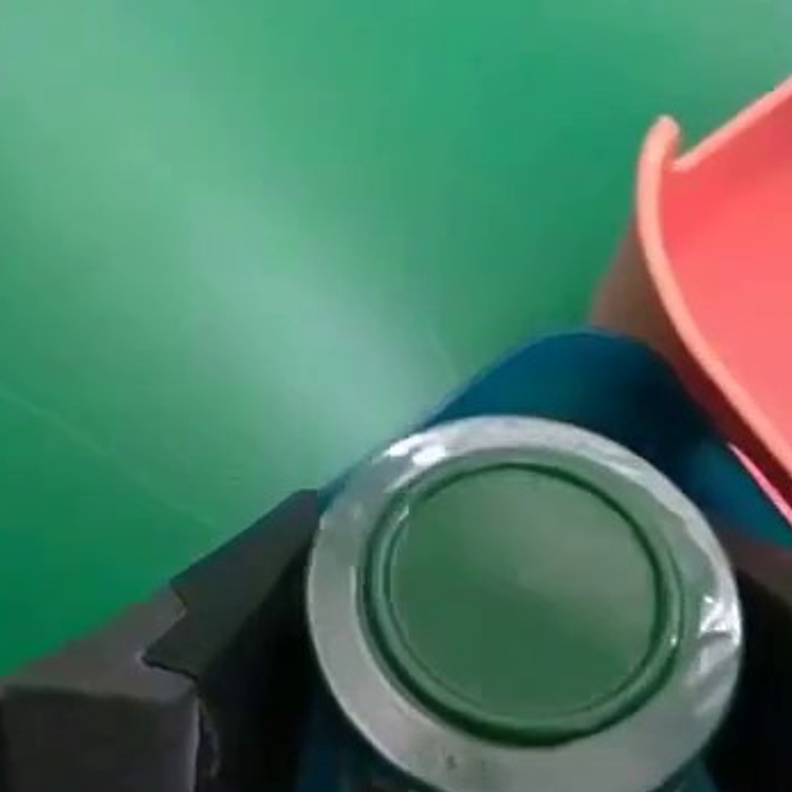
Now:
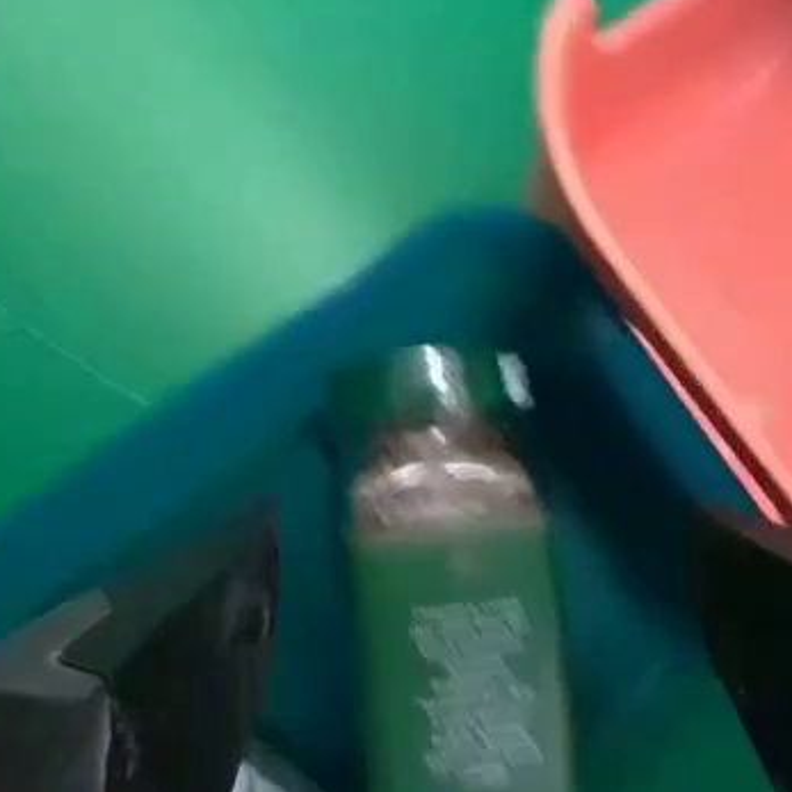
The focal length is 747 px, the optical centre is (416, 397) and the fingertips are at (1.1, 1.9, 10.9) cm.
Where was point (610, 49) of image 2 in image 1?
[689, 167]
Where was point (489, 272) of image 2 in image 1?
[583, 389]
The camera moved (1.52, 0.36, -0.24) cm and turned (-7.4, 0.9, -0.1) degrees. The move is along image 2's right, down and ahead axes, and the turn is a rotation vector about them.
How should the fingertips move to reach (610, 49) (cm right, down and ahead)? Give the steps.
Same point in image 1: (689, 167)
Lens distortion: small
With the camera's turn undone = (689, 167) rotated by (7.4, -0.9, 0.1) degrees = (690, 59)
Shift in x = 690 - 610 = 80 px
Pixels from centre = 690 - 416 = 274 px
Depth = (focal length * move right - pixels from centre * move ahead) / shift = (747 * 1.52 - 274 * (-0.24)) / 80 = (1135.44 - (-65.76)) / 80 = 1201.2 / 80 = 15.0 cm
Right of the camera = (x - centre x) * depth / focal length = (610 - 416) * 15.0 / 747 = 3.9 cm
Down from the camera = (y - centre y) * depth / focal length = (49 - 397) * 15.0 / 747 = -7.0 cm
From the fingertips = (right, down, depth) - fingertips = (3.9, -7.0, 15.0) - (1.1, 1.9, 10.9) = (2.8, -8.9, 4.1) cm
Would closing now pinch that exact spot? no
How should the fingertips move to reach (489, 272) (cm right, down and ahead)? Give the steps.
Same point in image 1: (583, 389)
Lens distortion: small
With the camera's turn undone = (583, 389) rotated by (7.4, -0.9, 0.1) degrees = (572, 292)
Shift in x = 572 - 489 = 83 px
Pixels from centre = 572 - 416 = 156 px
Depth = (focal length * move right - pixels from centre * move ahead) / shift = (747 * 1.52 - 156 * (-0.24)) / 83 = (1135.44 - (-37.44)) / 83 = 1172.88 / 83 = 14.1 cm
Right of the camera = (x - centre x) * depth / focal length = (489 - 416) * 14.1 / 747 = 1.4 cm
Down from the camera = (y - centre y) * depth / focal length = (272 - 397) * 14.1 / 747 = -2.4 cm
From the fingertips = (right, down, depth) - fingertips = (1.4, -2.4, 14.1) - (1.1, 1.9, 10.9) = (0.3, -4.3, 3.2) cm
Would closing now pinch that exact spot? no
